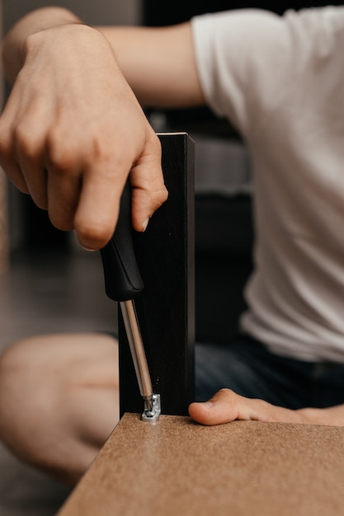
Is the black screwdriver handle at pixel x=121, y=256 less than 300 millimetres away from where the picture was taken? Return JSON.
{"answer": false}
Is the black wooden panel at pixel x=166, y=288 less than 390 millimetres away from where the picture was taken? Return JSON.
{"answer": false}
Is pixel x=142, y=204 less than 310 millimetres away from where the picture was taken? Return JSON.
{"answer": false}
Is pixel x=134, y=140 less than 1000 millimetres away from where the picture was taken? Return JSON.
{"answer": true}
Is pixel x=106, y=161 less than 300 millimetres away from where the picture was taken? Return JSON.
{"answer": false}
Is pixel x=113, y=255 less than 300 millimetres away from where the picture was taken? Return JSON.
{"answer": false}
